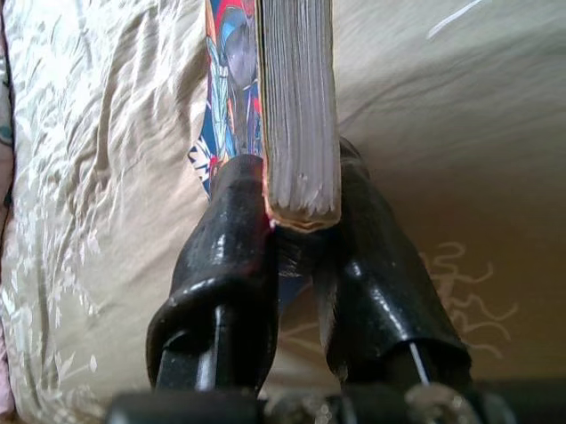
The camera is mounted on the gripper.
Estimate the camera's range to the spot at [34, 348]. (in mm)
~622 millimetres.
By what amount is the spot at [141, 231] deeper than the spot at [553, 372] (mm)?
~224 millimetres.
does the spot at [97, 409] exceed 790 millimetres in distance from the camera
No.
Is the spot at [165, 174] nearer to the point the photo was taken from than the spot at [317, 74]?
No.
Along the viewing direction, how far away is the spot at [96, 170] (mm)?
~454 millimetres.
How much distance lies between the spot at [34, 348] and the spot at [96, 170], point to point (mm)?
~392 millimetres.
